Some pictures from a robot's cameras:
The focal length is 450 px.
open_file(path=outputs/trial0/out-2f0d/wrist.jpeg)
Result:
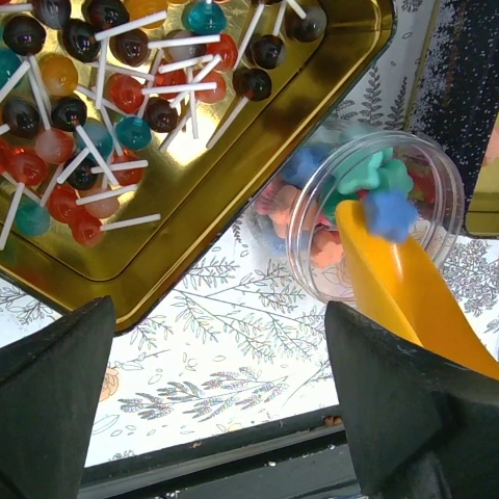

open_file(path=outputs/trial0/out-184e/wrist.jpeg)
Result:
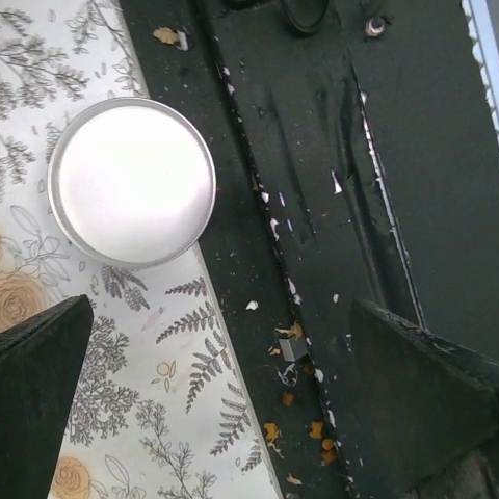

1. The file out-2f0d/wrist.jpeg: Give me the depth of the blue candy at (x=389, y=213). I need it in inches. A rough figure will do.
Roughly 7 inches.
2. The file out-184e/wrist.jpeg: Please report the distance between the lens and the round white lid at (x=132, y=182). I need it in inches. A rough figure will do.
Roughly 9 inches.
